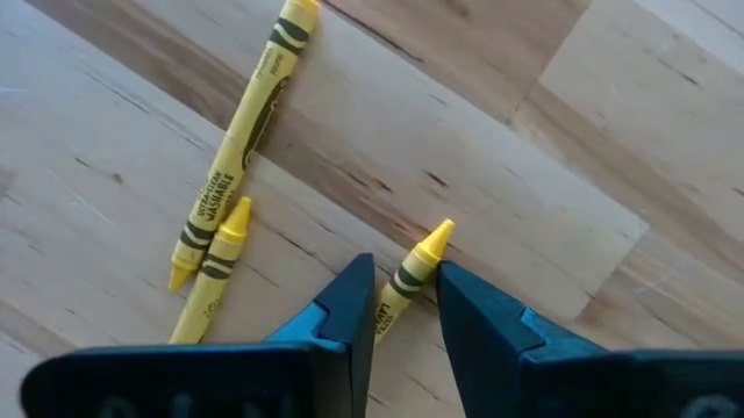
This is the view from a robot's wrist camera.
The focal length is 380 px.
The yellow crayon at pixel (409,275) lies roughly 3 mm from the fingertips.
